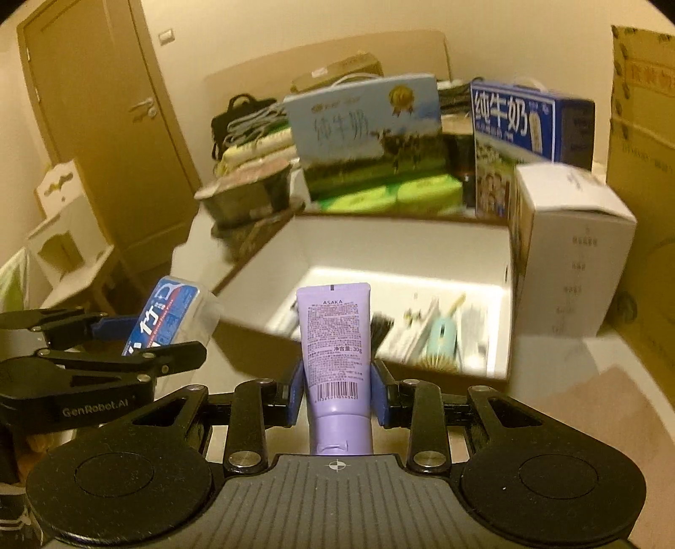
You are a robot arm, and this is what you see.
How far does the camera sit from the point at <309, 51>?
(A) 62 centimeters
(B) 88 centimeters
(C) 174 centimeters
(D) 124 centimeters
D
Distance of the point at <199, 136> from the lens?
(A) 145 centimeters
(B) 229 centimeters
A
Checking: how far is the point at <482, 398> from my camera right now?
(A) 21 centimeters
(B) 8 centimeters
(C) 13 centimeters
B
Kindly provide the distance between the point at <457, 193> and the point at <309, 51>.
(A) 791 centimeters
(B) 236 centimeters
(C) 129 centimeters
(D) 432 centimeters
C
